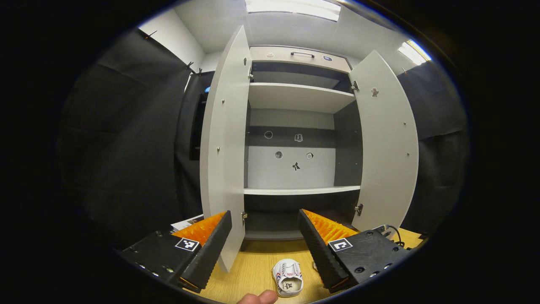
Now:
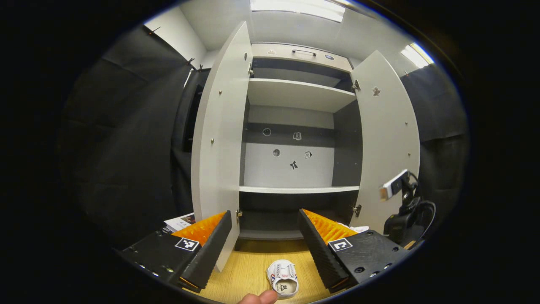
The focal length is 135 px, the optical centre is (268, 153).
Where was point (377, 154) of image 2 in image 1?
[377, 154]
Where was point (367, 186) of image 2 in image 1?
[368, 185]
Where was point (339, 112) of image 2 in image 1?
[339, 113]
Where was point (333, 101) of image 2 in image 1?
[333, 103]
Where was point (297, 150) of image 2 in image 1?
[299, 152]
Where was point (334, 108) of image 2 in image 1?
[334, 109]
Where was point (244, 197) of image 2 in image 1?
[249, 199]
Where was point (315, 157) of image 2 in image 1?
[317, 158]
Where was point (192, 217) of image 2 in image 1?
[199, 220]
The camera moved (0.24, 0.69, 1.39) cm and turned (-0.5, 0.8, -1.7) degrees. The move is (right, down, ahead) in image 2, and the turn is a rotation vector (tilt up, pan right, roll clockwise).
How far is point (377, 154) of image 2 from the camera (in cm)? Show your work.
Match in image 1: (377, 154)
Lens distortion: too large to triangulate
Depth ≈ 34.7 cm
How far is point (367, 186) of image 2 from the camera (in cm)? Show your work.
Match in image 1: (368, 185)
Lens distortion: too large to triangulate
Depth ≈ 37.7 cm
